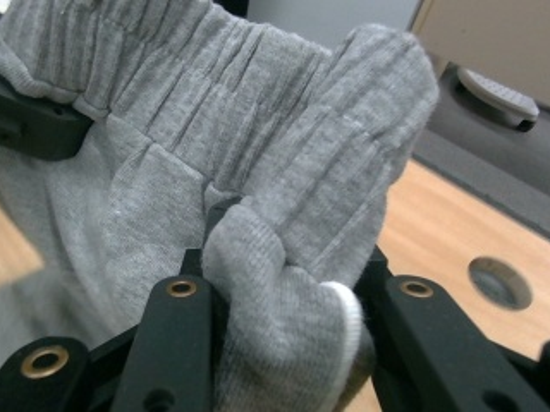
Input: Looking at this photo, is the surface at <483, 258> farther from the camera than the surface at <528, 19>? Answer yes or no.
Output: No.
Input: Let me know the depth of the surface at <78, 225>.
Output: 10.2 centimetres.
Input: In this picture, how far from the camera is the surface at <397, 24>?
Output: 135.0 centimetres.
Input: depth from camera for the surface at <26, 158>
Output: 10.2 centimetres.
Input: What's nearer the camera in this picture, the surface at <346, 318> or the surface at <158, 115>?
Output: The surface at <346, 318>.
